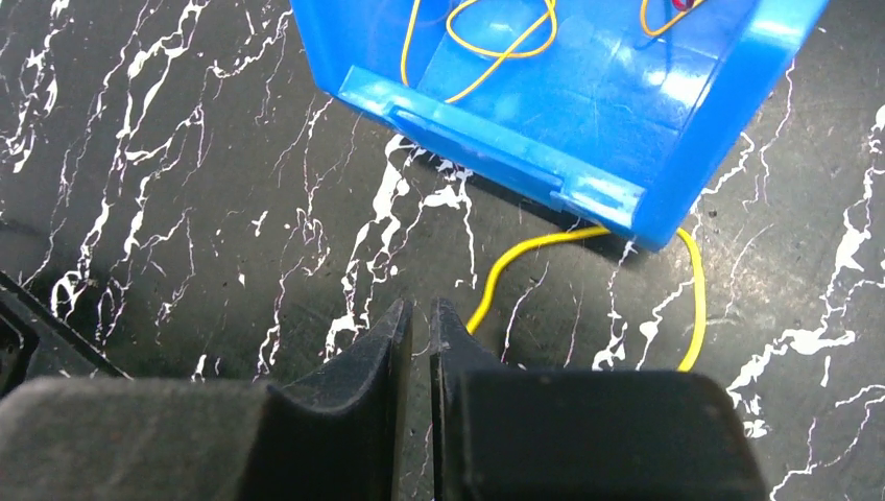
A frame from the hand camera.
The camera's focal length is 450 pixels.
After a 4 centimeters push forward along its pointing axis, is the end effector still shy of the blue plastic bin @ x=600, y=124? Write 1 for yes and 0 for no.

1

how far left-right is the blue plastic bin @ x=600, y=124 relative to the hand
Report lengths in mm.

Right by 80 millimeters.

